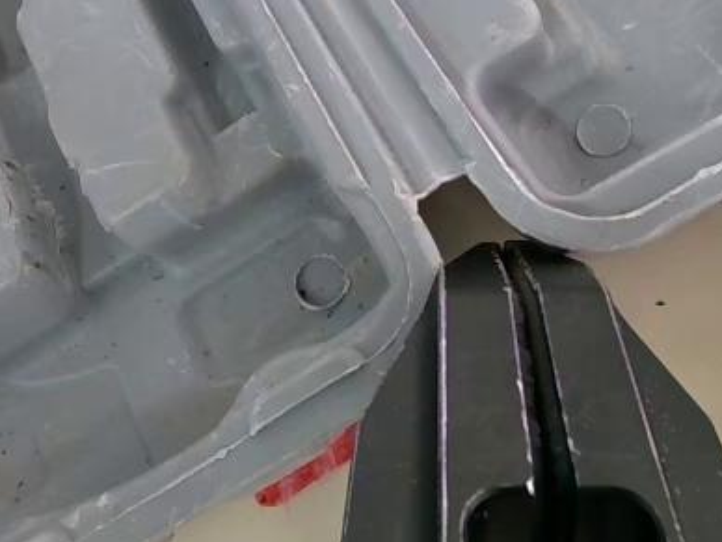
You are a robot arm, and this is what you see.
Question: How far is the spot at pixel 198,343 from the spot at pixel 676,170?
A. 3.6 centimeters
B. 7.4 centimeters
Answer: B

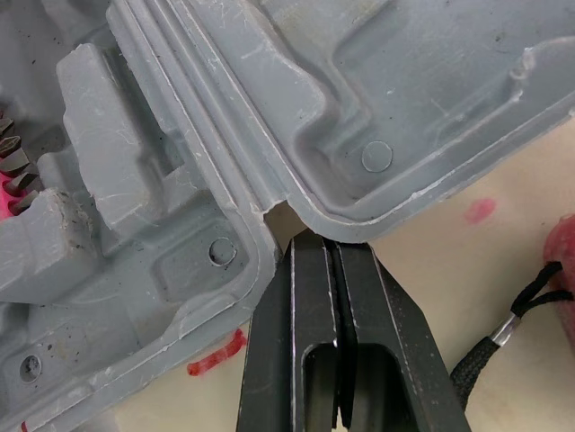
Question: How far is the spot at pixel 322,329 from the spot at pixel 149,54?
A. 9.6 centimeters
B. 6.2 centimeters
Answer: A

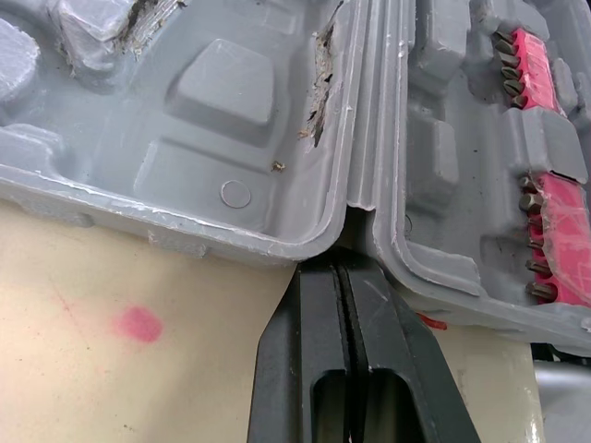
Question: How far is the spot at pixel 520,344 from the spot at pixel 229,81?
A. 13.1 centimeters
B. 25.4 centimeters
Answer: A

